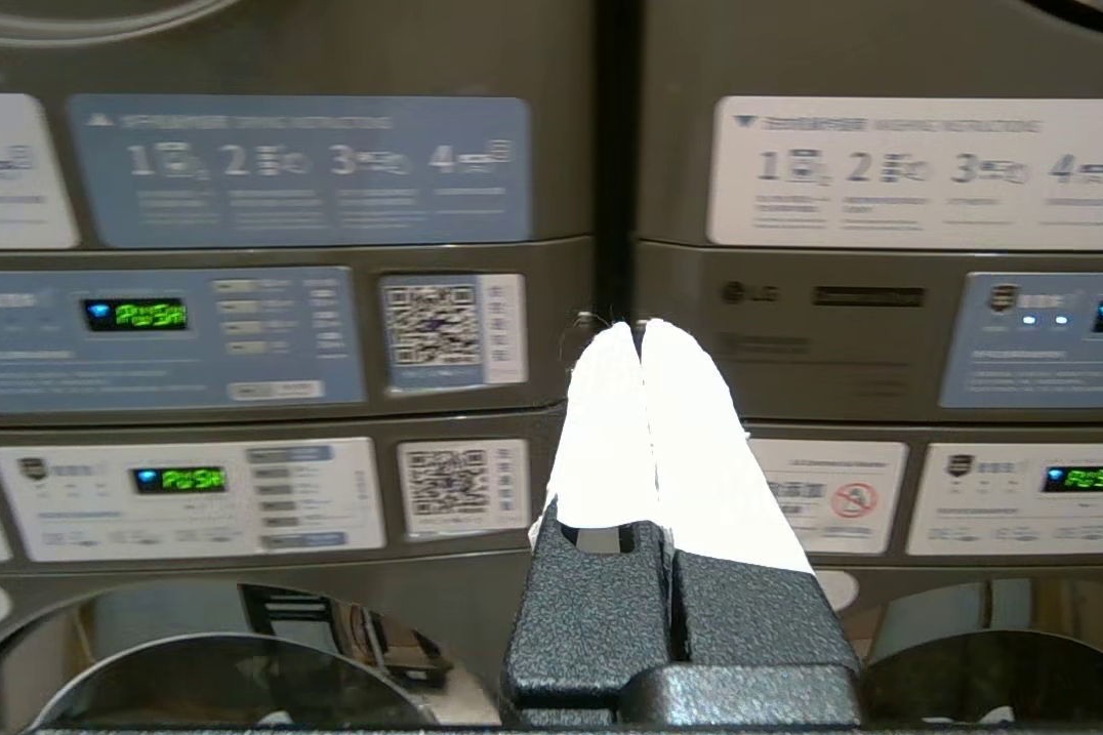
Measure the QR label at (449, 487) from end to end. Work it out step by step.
Actual size ≈ 10.0 cm
Edge pixels: (403, 490), (527, 483)
Apparent size = √((527 − 403)² + (490 − 483)²) = 124 px
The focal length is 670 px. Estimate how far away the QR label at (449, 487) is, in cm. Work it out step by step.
Depth = focal length × actual size ÷ apparent size = 670 × 10.0 ÷ 124 = 54.0 cm
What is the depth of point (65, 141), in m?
0.417
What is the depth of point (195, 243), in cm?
44.7
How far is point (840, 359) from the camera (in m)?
0.488
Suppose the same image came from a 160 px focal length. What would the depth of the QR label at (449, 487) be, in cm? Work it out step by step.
Depth = focal length × actual size ÷ apparent size = 160 × 10.0 ÷ 124 = 12.9 cm
